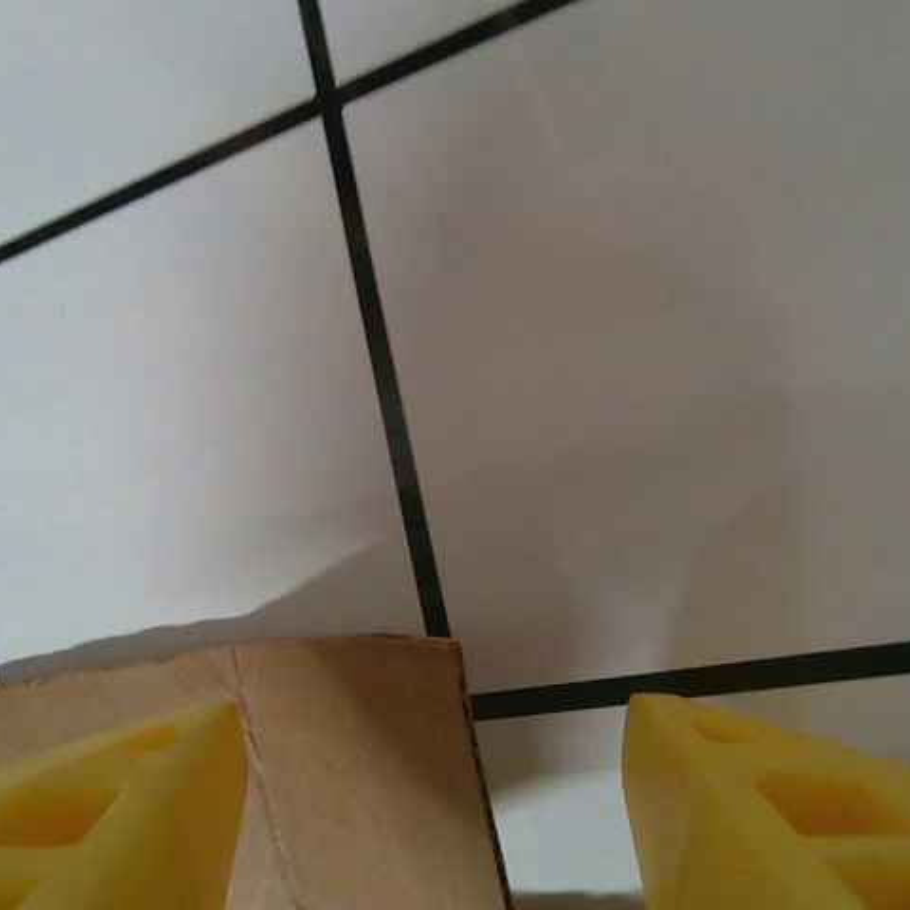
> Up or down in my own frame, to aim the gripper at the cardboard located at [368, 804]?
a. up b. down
b
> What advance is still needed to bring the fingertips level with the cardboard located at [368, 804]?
1.1 centimeters
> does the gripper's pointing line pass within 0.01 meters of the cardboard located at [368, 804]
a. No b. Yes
a
